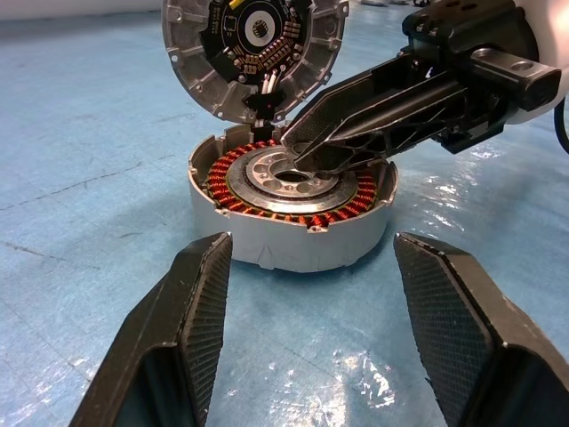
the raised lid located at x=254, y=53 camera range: 17.1 cm
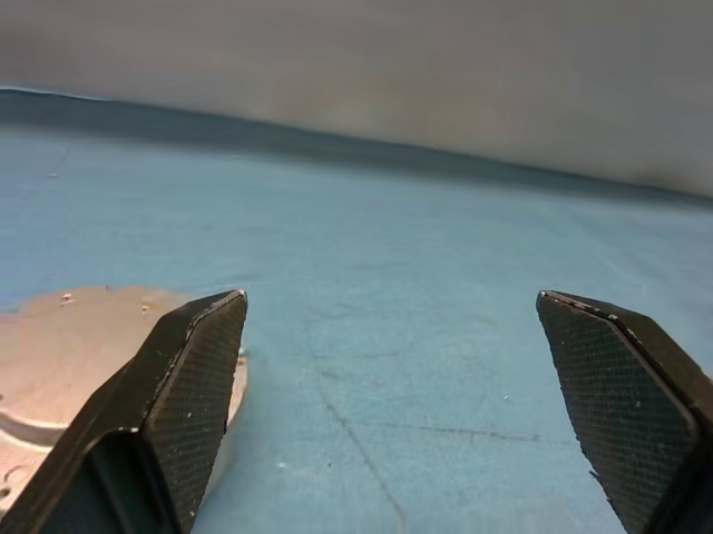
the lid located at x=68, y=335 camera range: 14.0 cm
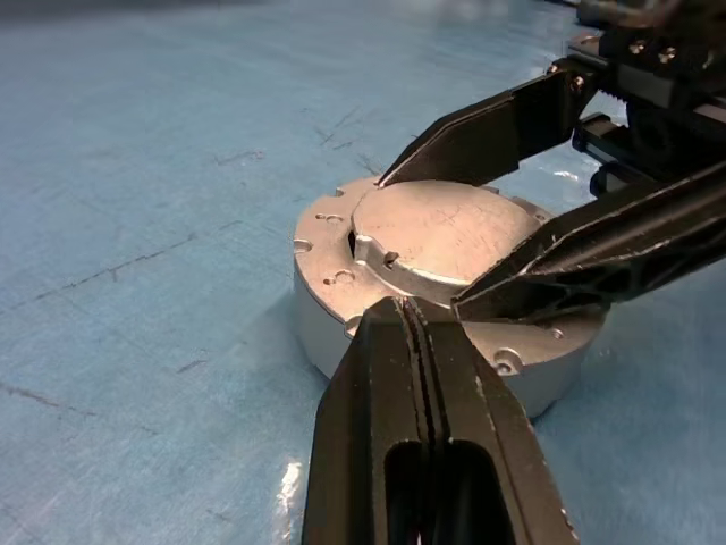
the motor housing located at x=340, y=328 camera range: 11.0 cm
